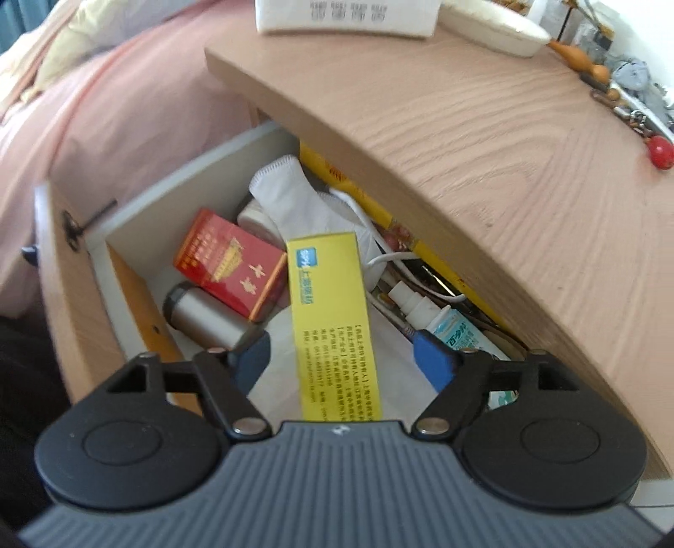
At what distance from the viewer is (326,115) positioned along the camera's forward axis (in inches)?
5.50

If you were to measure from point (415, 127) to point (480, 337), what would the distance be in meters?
0.145

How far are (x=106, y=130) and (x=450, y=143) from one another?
12.18 inches

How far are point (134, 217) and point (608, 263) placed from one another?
0.953 feet

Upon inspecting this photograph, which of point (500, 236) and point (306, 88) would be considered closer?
point (500, 236)

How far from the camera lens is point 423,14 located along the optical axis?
178 millimetres

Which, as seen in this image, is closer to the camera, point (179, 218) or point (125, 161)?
point (179, 218)

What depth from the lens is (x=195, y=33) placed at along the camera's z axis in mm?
254

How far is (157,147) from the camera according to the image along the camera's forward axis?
273mm

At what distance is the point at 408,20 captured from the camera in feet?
0.604

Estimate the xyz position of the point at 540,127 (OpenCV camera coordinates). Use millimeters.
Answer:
(124, -84, 154)

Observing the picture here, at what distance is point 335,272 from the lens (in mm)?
174

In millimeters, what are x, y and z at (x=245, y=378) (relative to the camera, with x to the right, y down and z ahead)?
(-36, 43, 107)

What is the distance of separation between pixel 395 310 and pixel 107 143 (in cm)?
31.3

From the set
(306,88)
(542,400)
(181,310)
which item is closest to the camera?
(542,400)

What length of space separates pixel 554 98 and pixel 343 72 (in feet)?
0.558

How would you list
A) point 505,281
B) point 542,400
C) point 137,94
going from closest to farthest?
point 542,400, point 505,281, point 137,94

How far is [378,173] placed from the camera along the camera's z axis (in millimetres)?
131

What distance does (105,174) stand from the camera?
0.796 feet

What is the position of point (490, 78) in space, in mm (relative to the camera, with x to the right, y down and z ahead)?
(105, -130, 177)

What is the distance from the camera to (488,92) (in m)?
0.166

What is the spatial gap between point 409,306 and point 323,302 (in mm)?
76
